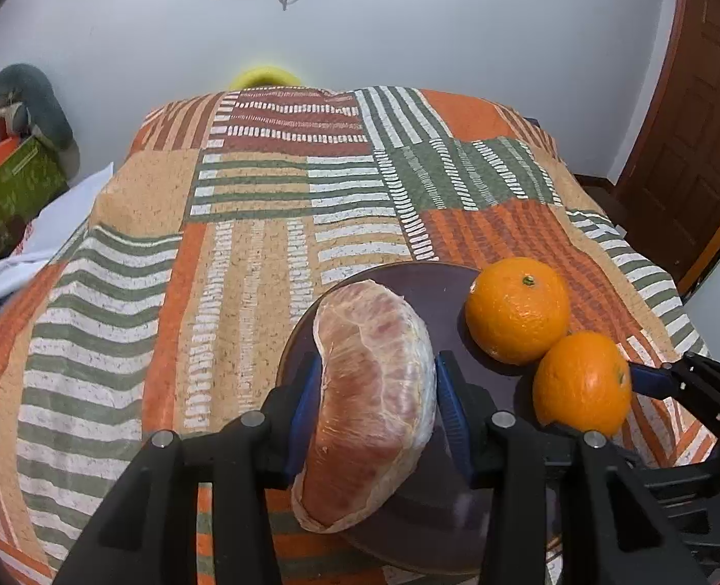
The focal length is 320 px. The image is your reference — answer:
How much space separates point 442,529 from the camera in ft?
0.363

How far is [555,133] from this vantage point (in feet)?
4.206

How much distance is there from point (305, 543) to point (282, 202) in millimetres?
269

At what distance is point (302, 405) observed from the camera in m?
0.089

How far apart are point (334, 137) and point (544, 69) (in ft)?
4.452

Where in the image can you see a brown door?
[707,118]

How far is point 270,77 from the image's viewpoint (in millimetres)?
893

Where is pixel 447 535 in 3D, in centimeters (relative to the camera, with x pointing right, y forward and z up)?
(3.7, 10.8, -11.2)

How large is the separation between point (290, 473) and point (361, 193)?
0.900 feet

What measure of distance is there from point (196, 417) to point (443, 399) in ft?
0.418

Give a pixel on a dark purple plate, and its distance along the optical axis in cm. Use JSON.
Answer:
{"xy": [430, 297], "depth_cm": 20.4}

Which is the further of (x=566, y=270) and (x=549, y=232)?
(x=549, y=232)

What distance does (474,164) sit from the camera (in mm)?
329

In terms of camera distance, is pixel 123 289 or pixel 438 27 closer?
pixel 123 289

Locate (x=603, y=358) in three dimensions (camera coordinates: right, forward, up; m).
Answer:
(0.121, 0.120, -0.035)

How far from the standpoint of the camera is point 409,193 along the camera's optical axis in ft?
0.994

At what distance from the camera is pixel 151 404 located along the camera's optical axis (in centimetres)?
14.2

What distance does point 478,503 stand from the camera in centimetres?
12.2

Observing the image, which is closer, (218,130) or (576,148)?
(218,130)
